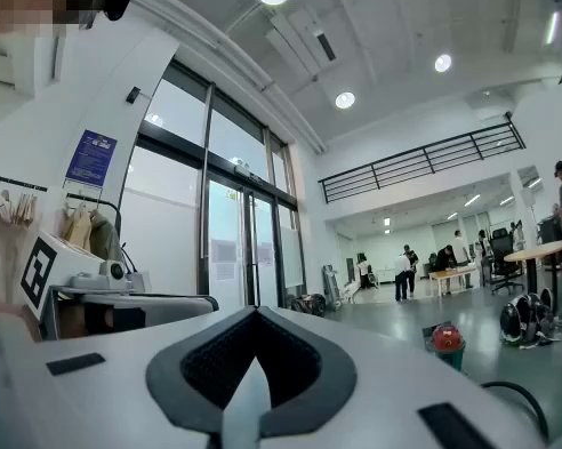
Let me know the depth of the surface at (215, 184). 7.6 ft
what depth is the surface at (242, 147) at 10.3 ft
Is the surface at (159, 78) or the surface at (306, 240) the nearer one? The surface at (159, 78)
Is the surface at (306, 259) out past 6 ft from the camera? Yes
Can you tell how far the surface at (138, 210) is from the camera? 4.5 ft
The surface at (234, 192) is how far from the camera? 8.7 ft
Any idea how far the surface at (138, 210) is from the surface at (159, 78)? 5.6 ft
